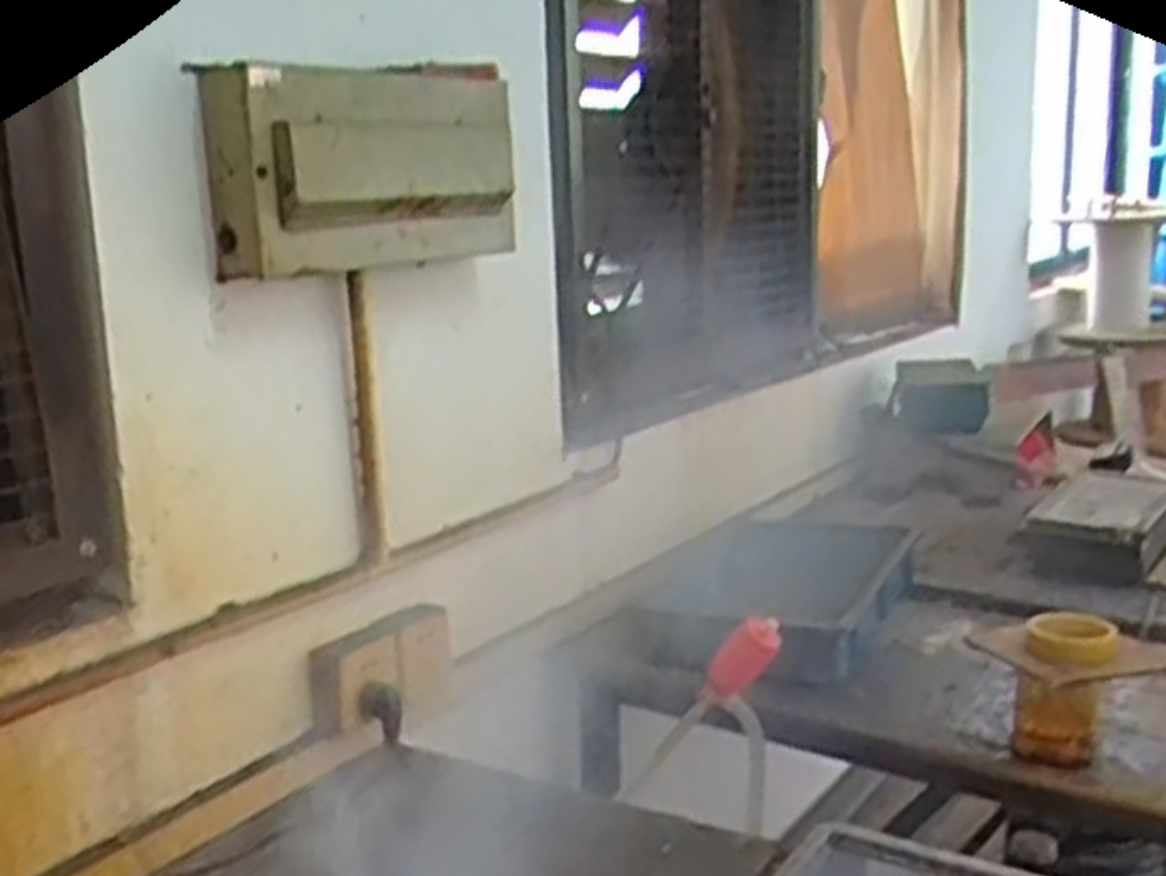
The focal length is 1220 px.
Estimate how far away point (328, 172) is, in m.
1.169
